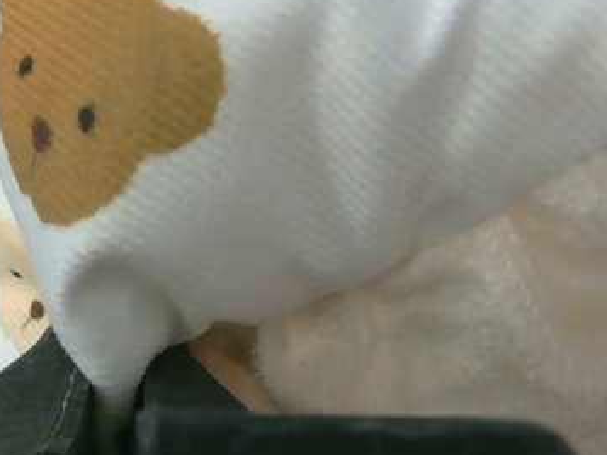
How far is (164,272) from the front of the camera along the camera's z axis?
90mm

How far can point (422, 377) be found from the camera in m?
0.12

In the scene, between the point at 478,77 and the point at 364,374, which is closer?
the point at 478,77

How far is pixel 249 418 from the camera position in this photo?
0.04 metres

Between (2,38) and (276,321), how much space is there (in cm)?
5.6

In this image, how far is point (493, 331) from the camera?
0.11m

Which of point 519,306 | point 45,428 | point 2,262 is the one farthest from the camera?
point 2,262

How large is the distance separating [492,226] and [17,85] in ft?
0.22

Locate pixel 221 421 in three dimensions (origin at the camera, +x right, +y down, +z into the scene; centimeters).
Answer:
(-0.4, 0.9, 3.5)

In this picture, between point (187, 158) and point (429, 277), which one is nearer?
point (187, 158)

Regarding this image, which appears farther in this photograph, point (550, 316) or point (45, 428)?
point (550, 316)

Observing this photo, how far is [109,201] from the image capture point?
3.33 inches

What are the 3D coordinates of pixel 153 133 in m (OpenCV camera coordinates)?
(-0.017, -0.011, 0.083)

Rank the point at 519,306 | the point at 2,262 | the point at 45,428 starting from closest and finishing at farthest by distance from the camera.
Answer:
the point at 45,428
the point at 519,306
the point at 2,262

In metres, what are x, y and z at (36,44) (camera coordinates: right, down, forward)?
(-0.035, -0.024, 0.091)

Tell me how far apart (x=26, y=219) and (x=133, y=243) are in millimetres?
18

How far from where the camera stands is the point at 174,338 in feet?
0.34

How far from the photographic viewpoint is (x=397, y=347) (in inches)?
4.44

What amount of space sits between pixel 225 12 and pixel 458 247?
0.149 ft

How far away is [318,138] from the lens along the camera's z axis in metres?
0.09

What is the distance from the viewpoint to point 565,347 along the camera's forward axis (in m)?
0.11
